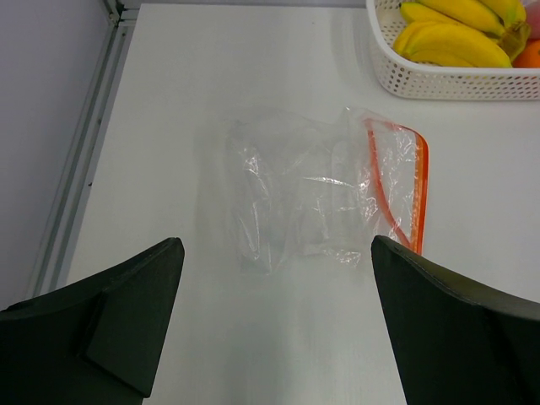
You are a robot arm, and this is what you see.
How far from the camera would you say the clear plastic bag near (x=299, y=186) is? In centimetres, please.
46.1cm.
